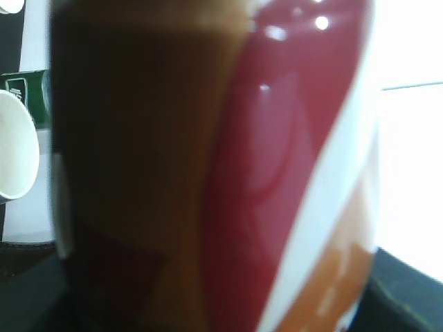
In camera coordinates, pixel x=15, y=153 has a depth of 0.31m.
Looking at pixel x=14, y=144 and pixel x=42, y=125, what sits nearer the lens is pixel x=14, y=144.
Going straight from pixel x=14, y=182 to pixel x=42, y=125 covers 0.11m.
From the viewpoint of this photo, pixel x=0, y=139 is 0.30m away.
